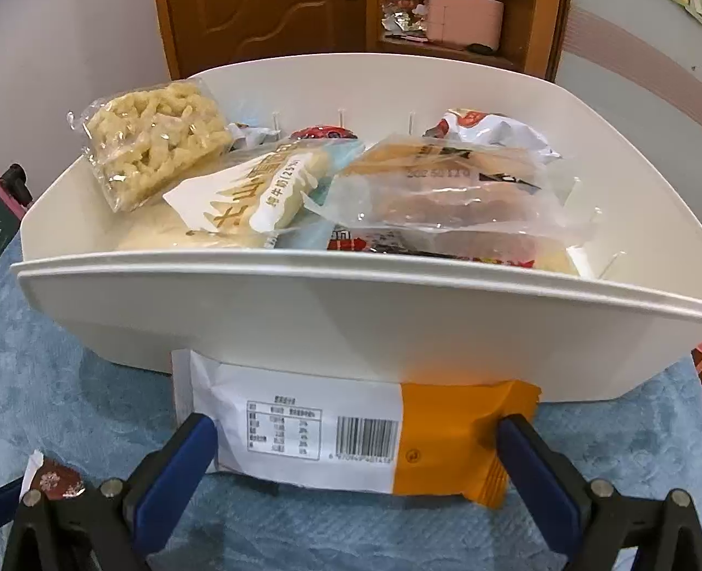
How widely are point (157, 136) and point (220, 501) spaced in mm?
183

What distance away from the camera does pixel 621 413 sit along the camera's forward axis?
0.119 meters

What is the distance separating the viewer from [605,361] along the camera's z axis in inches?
3.46

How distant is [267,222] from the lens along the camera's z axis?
132 mm

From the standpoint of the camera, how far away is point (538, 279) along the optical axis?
63mm

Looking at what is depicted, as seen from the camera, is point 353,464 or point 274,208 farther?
point 274,208

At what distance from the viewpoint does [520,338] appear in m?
0.080

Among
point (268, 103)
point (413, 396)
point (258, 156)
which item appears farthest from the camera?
point (268, 103)

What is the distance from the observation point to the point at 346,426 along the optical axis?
9.4 centimetres

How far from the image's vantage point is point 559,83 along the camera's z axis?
0.507m

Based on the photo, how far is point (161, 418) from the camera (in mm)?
127

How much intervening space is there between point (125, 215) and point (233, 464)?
0.133 meters

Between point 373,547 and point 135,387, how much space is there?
5.23 inches

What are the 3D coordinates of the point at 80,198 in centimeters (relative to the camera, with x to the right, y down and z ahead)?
(-14.7, -5.2, 13.4)

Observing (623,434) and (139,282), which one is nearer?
(139,282)

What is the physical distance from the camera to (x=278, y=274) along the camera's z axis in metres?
0.069

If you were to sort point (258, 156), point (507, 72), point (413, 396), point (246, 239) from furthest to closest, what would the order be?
point (507, 72) > point (258, 156) > point (246, 239) > point (413, 396)

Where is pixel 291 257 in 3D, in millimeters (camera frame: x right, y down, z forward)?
(-12, -6, 67)

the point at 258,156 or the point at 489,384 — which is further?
the point at 258,156

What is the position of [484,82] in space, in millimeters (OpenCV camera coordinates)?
(108, -171, 223)

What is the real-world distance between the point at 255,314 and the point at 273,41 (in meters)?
1.400

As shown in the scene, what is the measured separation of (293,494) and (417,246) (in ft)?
0.344
